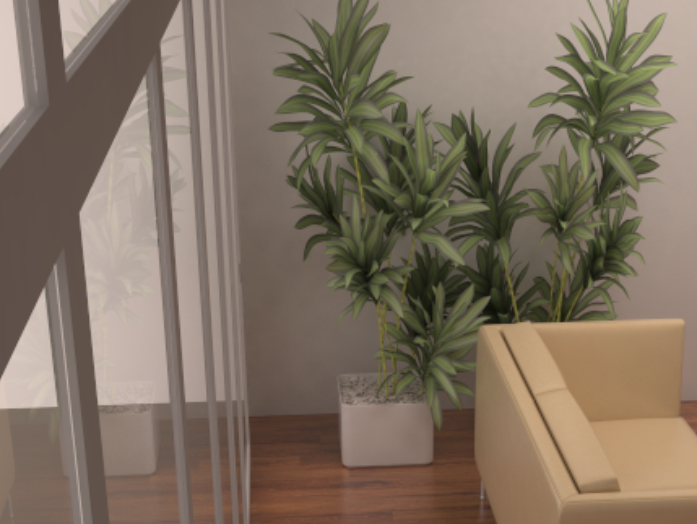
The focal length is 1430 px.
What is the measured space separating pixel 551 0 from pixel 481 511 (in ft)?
7.71

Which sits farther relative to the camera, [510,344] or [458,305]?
[458,305]

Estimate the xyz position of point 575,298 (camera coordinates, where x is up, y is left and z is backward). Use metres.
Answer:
(-0.17, -1.04, -6.60)

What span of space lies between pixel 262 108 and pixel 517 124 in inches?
47.0

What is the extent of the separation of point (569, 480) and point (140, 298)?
9.87ft

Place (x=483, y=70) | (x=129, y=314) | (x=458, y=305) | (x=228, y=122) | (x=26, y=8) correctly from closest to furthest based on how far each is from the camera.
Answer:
(x=26, y=8) < (x=129, y=314) < (x=228, y=122) < (x=458, y=305) < (x=483, y=70)

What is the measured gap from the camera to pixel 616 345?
19.7 feet

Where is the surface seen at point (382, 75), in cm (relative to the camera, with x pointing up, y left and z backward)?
(77, -15, -630)

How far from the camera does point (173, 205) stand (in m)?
2.32

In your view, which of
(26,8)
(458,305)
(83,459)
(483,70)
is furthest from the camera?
(483,70)

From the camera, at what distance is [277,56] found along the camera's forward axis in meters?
6.77

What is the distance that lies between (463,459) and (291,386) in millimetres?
1034

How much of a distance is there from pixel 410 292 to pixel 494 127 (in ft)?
2.89

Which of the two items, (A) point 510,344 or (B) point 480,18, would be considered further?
(B) point 480,18

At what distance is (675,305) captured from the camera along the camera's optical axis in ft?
23.6

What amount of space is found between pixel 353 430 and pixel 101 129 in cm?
527

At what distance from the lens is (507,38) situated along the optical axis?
22.3 feet

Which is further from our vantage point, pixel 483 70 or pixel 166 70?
pixel 483 70

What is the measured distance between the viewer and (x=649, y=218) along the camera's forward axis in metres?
7.07

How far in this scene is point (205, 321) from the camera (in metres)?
3.17

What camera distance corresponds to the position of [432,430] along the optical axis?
6.57m

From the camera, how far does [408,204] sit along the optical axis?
6.08 metres

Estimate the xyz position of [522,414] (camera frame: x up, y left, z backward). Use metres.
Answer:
(-0.53, -0.61, -5.04)
